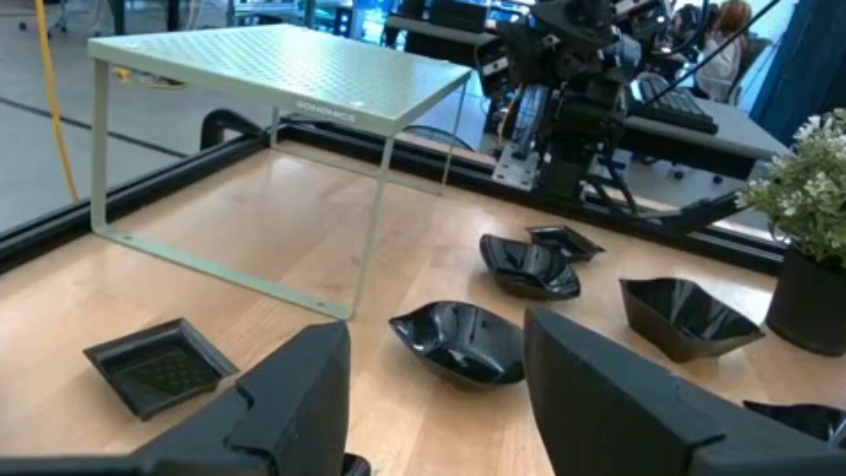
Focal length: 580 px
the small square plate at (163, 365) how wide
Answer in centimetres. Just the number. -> 5.8
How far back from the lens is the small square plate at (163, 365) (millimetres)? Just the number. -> 326
